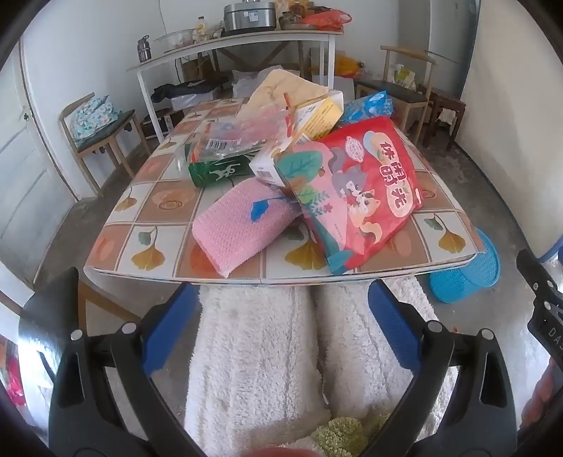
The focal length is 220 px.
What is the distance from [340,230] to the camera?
200 mm

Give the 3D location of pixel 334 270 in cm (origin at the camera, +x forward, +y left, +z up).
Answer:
(21.2, -5.2, -4.7)

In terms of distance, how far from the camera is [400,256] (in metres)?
0.220

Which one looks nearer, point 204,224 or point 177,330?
point 177,330

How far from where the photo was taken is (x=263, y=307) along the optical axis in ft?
0.701

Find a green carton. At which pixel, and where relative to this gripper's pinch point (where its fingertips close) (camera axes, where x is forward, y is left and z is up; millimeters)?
(218, 172), offset (164, 92, 108)

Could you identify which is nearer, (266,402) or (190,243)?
(266,402)

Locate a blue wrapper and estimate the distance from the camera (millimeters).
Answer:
[369, 105], 240 millimeters

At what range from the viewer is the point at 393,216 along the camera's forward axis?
22.9 centimetres

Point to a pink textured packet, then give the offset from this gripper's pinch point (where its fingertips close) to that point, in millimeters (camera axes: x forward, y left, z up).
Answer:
(243,225), offset (88, 40, 33)

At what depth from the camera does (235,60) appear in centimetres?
155.2

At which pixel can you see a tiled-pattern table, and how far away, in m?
(165, 204), 0.297 m

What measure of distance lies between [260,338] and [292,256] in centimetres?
9.4

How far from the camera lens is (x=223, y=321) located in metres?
0.206

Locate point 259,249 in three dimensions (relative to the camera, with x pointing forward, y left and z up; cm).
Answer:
(22.6, 2.5, -2.7)

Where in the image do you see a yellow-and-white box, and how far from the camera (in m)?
(317,116), 0.228 m

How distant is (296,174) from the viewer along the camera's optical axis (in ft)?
0.630

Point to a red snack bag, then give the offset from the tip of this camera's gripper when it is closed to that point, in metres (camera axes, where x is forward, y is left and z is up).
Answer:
[362, 190], offset (0.085, -0.085, 0.070)

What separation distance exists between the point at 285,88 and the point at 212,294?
0.360 metres

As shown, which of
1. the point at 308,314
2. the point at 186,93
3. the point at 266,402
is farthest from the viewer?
the point at 186,93

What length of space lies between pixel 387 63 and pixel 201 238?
5.553 feet

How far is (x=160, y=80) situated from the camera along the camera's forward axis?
5.244 feet

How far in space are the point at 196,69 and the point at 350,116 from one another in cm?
187.2
